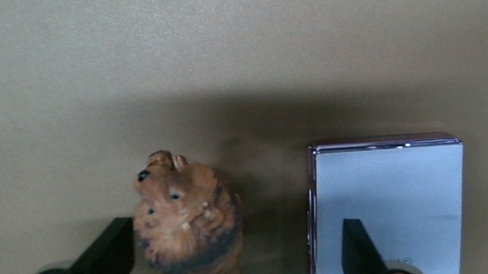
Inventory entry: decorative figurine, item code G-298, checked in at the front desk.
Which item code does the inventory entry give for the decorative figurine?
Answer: The item code given is G-298.
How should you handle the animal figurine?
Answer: Grip it gently around the body.
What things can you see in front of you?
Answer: I can see a small brown animal figurine and a pale, square-looking object with a shiny edge on a plain surface, with dark gripper tips at the bottom.
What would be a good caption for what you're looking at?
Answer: Animal figurine beside a shiny-edged square object
Determine how far the end effector tips are from the point at (190, 264). (Unit: millimetres)
Answer: 55 millimeters
